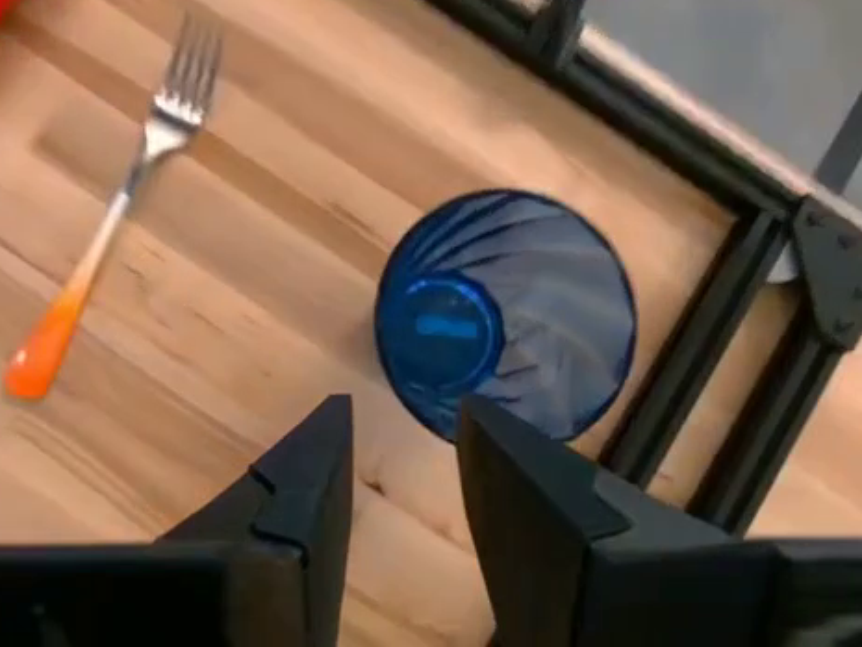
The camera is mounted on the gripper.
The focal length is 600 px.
| L/R of the handle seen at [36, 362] w.r.t. gripper | left |
| gripper-frame in-plane TCP move to the fork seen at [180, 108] | 4.0in left, 1.8in up |
